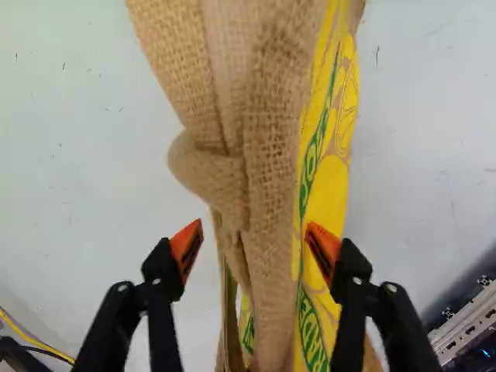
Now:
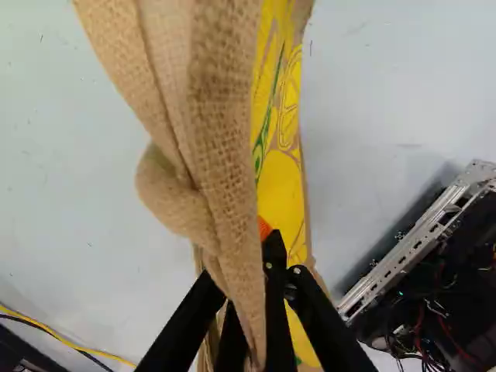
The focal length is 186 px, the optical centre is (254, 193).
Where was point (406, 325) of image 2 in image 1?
out of view
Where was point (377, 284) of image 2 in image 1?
[455, 342]
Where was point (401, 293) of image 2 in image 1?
[486, 353]
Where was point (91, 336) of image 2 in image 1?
hidden
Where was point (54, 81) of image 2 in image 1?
[79, 115]
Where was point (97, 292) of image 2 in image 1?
hidden
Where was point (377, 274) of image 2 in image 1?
[455, 328]
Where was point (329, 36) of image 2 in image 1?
[399, 42]
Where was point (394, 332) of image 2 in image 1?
out of view
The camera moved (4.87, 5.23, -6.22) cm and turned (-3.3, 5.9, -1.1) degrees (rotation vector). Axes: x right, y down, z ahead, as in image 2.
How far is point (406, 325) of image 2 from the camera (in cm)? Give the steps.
Match in image 1: out of view, so can't triangulate
Depth ≈ 42.4 cm
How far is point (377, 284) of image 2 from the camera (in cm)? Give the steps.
Match in image 1: (455, 342)
Lens distortion: too large to triangulate
Depth ≈ 46.8 cm
